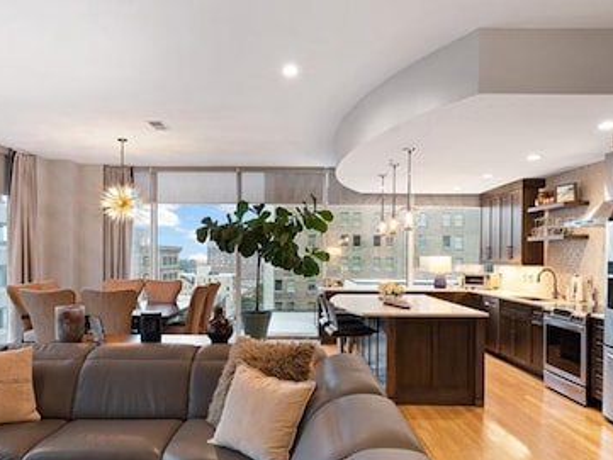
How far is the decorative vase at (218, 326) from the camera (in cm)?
362.7
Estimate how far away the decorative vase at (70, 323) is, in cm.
352.0
